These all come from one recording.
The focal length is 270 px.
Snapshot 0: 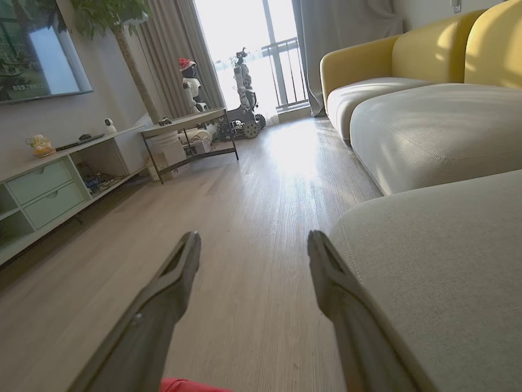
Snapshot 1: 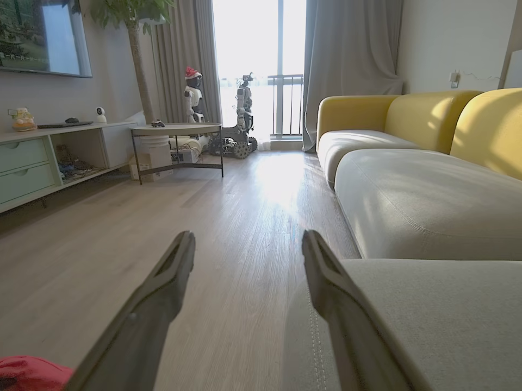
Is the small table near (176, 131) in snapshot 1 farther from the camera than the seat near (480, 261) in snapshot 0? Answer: Yes.
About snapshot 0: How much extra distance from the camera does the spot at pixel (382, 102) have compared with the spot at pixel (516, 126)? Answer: About 0.7 metres.
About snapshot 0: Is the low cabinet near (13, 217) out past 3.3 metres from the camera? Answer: No.
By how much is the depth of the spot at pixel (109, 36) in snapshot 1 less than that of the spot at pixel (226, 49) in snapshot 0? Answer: 1.1 metres.
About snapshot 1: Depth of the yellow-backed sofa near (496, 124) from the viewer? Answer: About 1.2 metres.
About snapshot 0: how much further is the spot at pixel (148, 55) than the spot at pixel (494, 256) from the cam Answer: About 3.2 metres.
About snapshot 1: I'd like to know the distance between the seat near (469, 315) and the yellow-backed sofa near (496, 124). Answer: About 1.2 metres.
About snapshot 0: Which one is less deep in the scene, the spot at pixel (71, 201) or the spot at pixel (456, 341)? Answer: The spot at pixel (456, 341).
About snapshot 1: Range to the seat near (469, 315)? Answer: About 0.3 metres.
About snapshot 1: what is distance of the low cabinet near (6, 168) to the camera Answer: About 1.3 metres.
